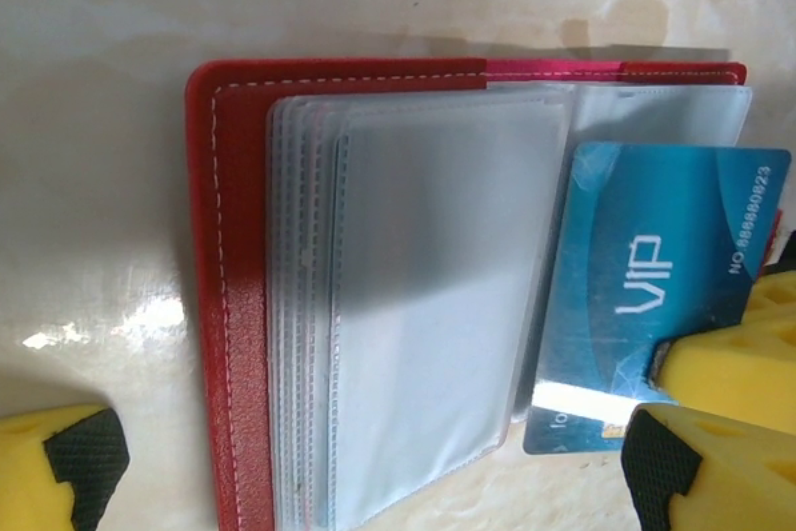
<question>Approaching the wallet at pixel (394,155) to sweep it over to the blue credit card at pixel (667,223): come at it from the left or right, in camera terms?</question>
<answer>left</answer>
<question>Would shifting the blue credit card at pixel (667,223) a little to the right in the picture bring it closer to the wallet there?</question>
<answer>no</answer>
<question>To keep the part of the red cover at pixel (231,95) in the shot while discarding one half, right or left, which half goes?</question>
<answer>right</answer>
